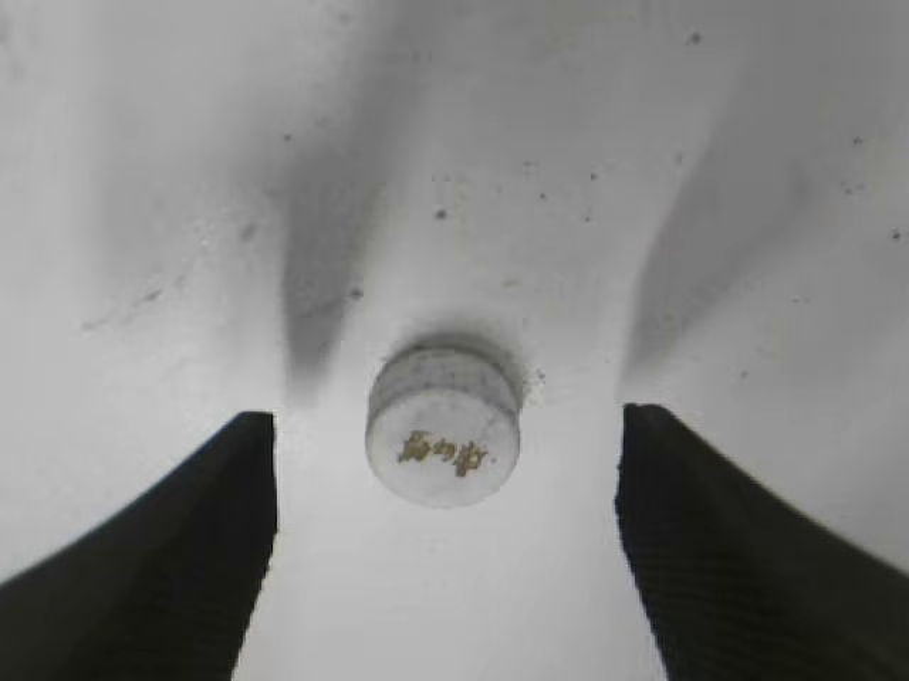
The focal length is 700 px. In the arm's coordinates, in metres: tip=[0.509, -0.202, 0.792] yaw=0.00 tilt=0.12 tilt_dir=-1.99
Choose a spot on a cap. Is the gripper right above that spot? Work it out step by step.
Cap: pixel (442, 427)
Going straight down, the gripper lands at: (451, 454)
Error right in the image ≈ -0.001 m
Error up in the image ≈ 0.006 m
Image right, in the arm's axes = (cos(yaw), sin(yaw)) = (cos(0.00), sin(0.00)) = (1.000, 0.000)
Image up, in the arm's axes = (-sin(yaw), cos(yaw)) = (0.000, 1.000)
Move = error right × image right + error up × image up = -0.001 × (1.000, 0.000) + 0.006 × (0.000, 1.000) = (-0.001, 0.006) m
Target = tip + move = (0.509, -0.202) + (-0.001, 0.006) = (0.508, -0.196) m
Distance to move = √((-0.001)² + 0.006²) = 0.006 m
Lined up (within 0.02 m)? 0.006 < 0.02, so yes
